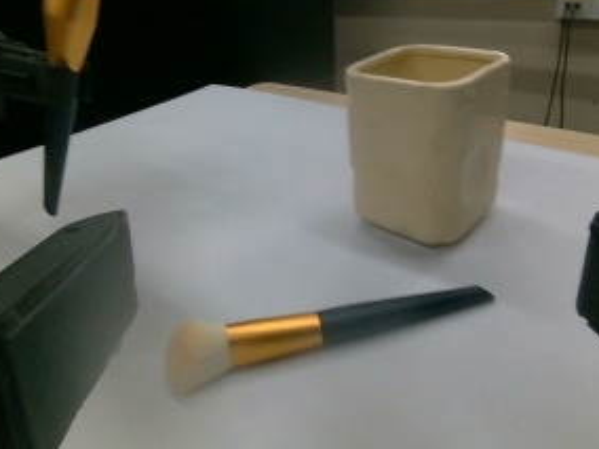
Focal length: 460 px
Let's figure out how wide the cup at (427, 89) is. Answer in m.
0.094
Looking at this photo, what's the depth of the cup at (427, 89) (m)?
0.242
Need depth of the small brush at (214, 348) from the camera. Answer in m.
0.214
